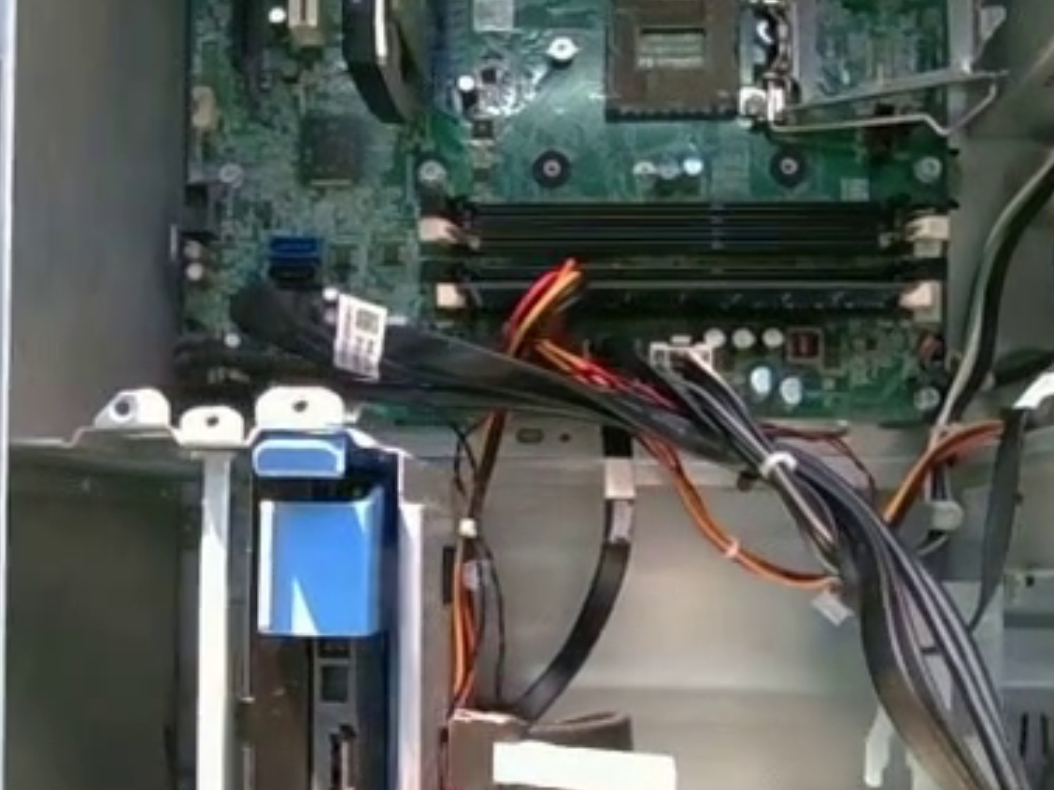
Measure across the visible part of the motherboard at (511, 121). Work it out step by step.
Physical size ≈ 24.0 cm
Edge pixels: (193, 111), (946, 135)
Apparent size = √((946 − 193)² + (135 − 111)²) = 753 px
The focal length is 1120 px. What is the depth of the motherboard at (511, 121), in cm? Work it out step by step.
Distance from the camera = focal length × physical size / apparent size = 1120 × 24.0 / 753 = 35.7 cm
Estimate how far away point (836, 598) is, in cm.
36.2
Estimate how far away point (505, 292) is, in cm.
33.7
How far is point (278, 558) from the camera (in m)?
0.22
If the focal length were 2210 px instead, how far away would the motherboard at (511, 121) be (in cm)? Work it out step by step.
Distance from the camera = focal length × physical size / apparent size = 2210 × 24.0 / 753 = 70.4 cm
